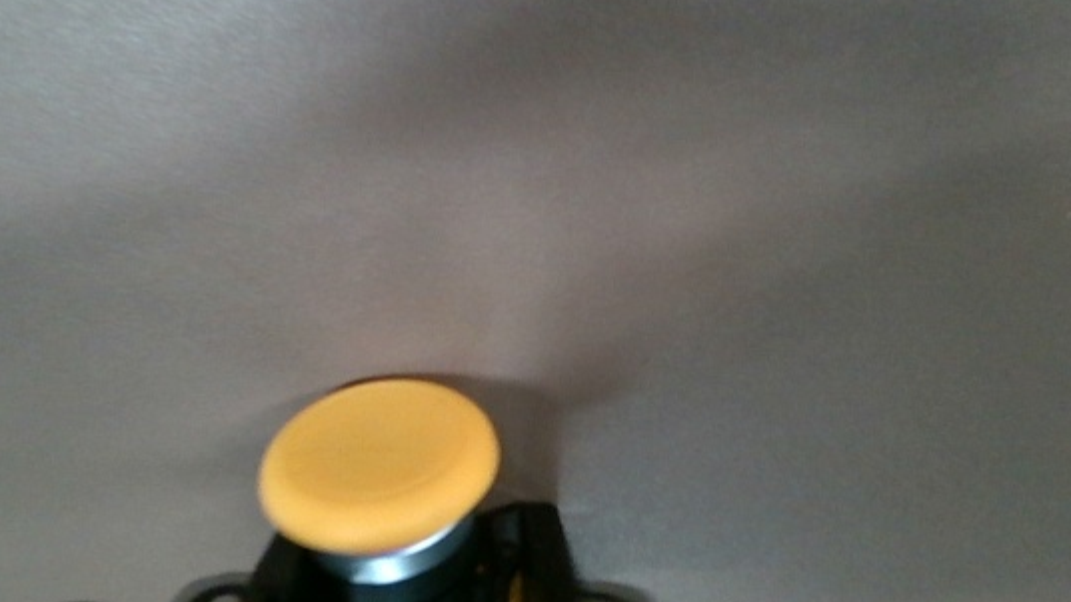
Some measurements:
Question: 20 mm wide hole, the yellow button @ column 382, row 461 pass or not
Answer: No.

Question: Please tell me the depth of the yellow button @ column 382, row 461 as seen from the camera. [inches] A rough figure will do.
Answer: 5

